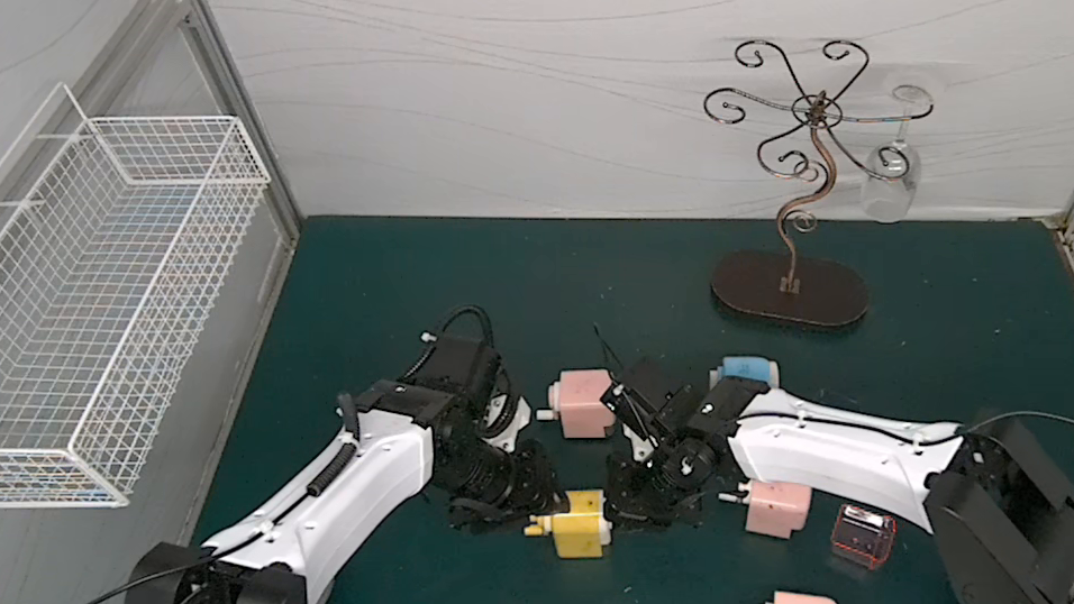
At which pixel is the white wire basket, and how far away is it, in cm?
(124, 236), 78.1 cm
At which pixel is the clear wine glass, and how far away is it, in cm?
(884, 185), 104.3 cm
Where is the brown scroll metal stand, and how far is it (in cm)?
(757, 287), 113.6 cm
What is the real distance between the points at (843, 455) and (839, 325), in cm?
53.5
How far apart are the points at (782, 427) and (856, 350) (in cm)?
50.8
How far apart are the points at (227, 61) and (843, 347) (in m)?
0.871
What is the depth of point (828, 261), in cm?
117.4
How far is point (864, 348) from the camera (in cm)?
110.9
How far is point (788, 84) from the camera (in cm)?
94.0
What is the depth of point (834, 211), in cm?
102.8
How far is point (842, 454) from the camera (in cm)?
58.5
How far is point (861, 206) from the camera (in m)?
1.036
